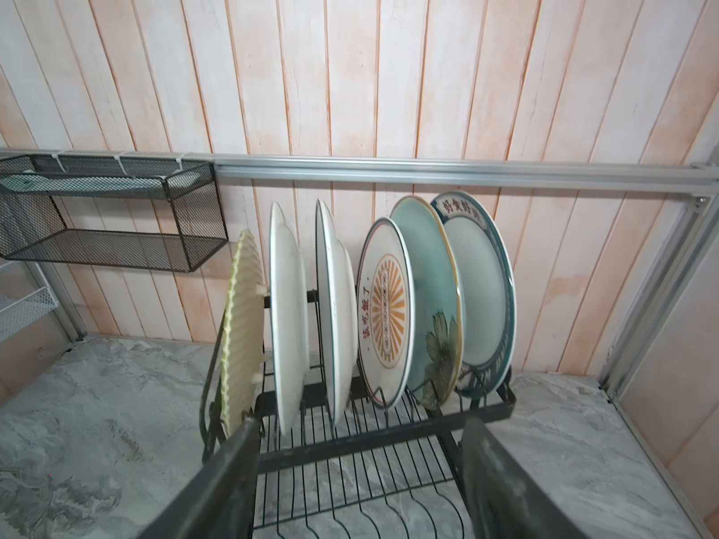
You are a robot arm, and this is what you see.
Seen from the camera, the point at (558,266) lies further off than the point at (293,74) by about 84 millimeters.
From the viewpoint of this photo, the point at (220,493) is 63 millimeters away.
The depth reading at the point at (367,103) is 461 millimeters.
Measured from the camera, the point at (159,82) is 478 millimeters away.
